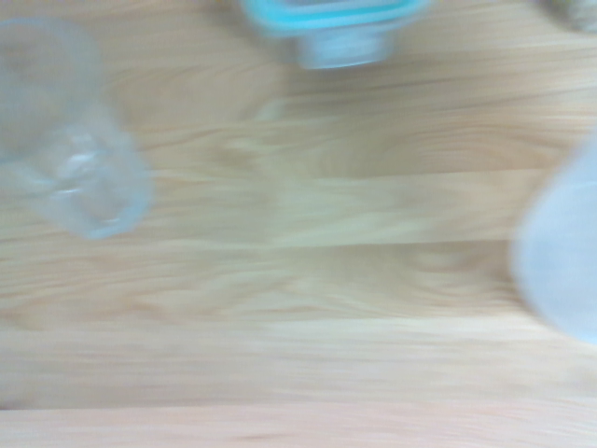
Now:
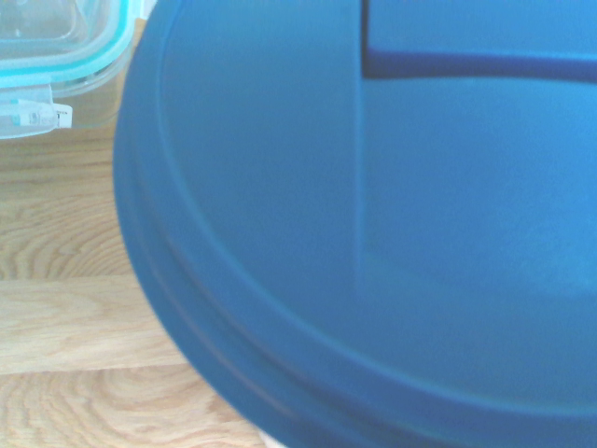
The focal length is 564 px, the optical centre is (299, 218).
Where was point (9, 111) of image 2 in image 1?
[332, 44]
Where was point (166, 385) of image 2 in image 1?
[452, 254]
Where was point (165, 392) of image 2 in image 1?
[452, 260]
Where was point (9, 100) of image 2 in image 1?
[333, 35]
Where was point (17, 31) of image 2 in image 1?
out of view
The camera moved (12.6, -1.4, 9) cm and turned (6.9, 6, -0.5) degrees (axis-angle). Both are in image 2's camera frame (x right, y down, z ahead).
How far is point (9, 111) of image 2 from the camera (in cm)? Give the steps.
In image 1: (332, 44)
Lens distortion: small
With the camera's turn undone = (332, 44) rotated by (-6.9, -6, 0.5) degrees = (274, 116)
Parallax in x = 274 - 9 = 265 px
Pixels from centre = 274 - 299 = -25 px
Depth = (focal length * move right - pixels from centre * move ahead) / parallax = (564 * 12.6 - (-25) * 9) / 265 = (7106.4 - (-225)) / 265 = 7331.4 / 265 = 27.7 cm
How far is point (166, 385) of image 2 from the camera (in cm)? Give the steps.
In image 1: (452, 254)
Lens distortion: small
With the camera's turn undone = (452, 254) rotated by (-6.9, -6, 0.5) degrees = (391, 323)
Parallax in x = 391 - 166 = 225 px
Pixels from centre = 391 - 299 = 92 px
Depth = (focal length * move right - pixels from centre * move ahead) / parallax = (564 * 12.6 - 92 * 9) / 225 = (7106.4 - 828) / 225 = 6278.4 / 225 = 27.9 cm
